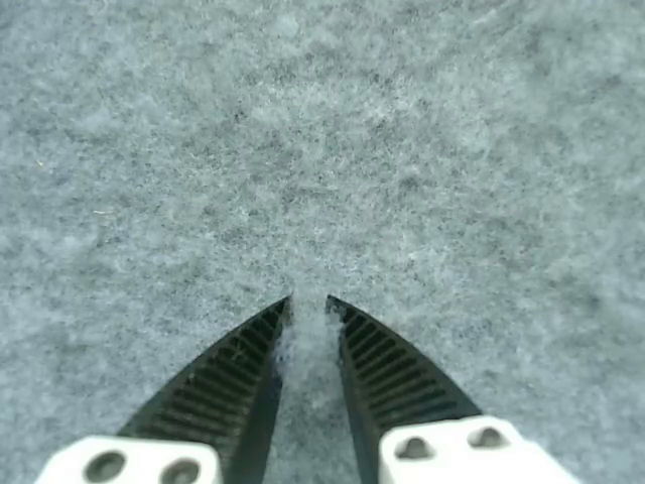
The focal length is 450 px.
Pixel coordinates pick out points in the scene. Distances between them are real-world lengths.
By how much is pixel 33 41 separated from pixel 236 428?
13.7 centimetres

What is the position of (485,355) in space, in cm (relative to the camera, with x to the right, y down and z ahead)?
(4.5, 3.1, 12.5)

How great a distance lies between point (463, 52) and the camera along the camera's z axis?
13.1 cm

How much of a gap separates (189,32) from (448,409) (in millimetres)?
127

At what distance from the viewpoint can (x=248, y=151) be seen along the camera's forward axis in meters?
0.135

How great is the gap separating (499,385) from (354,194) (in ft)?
0.217

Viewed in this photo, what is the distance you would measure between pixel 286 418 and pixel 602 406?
8.5cm

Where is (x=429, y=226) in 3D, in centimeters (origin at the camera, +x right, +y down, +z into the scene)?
(3.0, -0.5, 12.9)

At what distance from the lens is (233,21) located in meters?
0.138

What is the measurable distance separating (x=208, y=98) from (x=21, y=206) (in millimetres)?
66

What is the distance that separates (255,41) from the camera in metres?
0.137

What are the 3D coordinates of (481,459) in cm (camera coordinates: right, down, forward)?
(2.3, 3.2, 6.8)

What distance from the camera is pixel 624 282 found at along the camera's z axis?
0.123 meters

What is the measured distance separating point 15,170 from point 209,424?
4.28 inches

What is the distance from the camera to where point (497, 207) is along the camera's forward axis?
0.127m

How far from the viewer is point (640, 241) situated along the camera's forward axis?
0.404 ft

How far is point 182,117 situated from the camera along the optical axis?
13.7 centimetres

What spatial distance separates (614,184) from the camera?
12.5 cm
